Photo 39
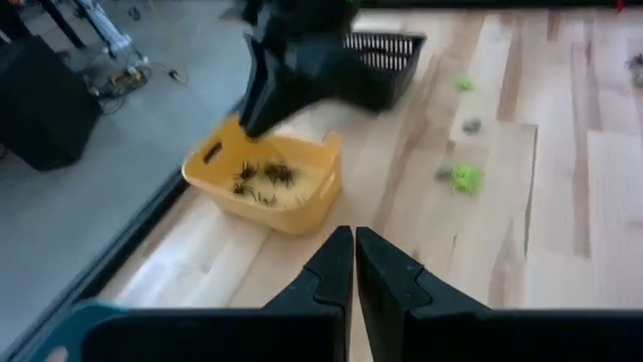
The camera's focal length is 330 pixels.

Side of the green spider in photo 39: right.
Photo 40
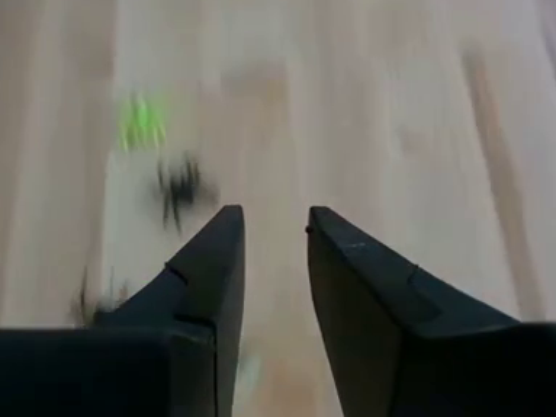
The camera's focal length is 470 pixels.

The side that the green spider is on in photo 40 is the left.
